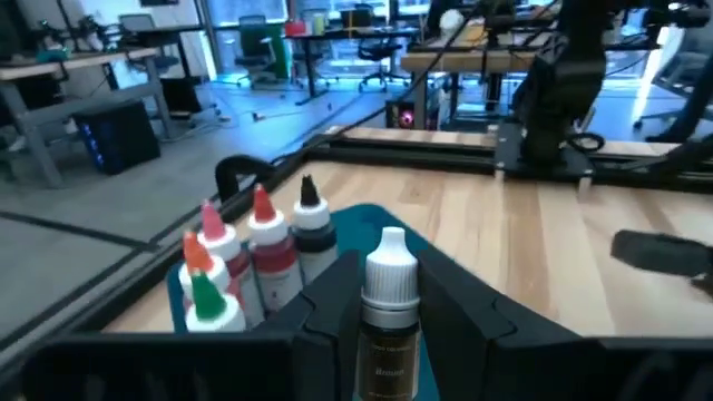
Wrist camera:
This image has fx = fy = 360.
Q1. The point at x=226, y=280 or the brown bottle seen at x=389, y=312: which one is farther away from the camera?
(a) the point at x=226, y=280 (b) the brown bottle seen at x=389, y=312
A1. (a) the point at x=226, y=280

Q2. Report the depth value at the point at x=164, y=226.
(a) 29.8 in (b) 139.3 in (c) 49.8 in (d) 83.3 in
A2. (d) 83.3 in

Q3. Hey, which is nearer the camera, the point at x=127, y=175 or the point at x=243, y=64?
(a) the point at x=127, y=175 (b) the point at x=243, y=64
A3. (a) the point at x=127, y=175

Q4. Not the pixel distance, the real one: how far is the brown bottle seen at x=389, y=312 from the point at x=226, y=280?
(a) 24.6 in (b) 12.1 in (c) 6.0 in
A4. (c) 6.0 in

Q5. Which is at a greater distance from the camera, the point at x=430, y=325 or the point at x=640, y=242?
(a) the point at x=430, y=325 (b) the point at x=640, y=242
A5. (b) the point at x=640, y=242

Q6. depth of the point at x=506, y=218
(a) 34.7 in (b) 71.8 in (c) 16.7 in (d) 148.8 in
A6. (c) 16.7 in

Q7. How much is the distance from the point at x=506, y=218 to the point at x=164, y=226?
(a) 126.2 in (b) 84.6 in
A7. (b) 84.6 in

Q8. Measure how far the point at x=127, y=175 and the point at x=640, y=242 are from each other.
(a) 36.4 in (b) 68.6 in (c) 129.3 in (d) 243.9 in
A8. (c) 129.3 in

